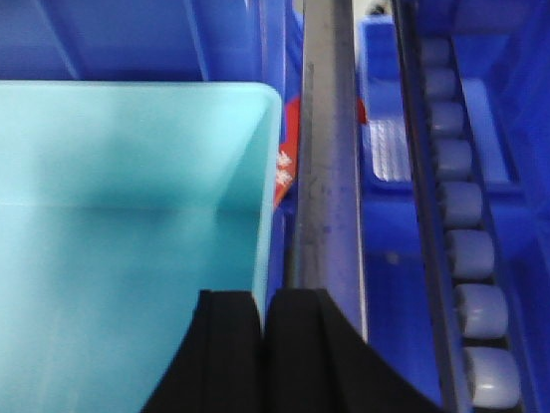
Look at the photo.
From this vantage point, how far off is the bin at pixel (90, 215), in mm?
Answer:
approximately 324 mm
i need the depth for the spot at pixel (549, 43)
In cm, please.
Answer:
approximately 36.7 cm
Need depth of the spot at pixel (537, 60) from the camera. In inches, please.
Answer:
approximately 15.0 in
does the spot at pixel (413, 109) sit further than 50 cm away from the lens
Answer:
no
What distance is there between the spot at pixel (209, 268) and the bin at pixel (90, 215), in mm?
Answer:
approximately 90 mm
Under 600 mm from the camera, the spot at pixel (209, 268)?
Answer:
yes
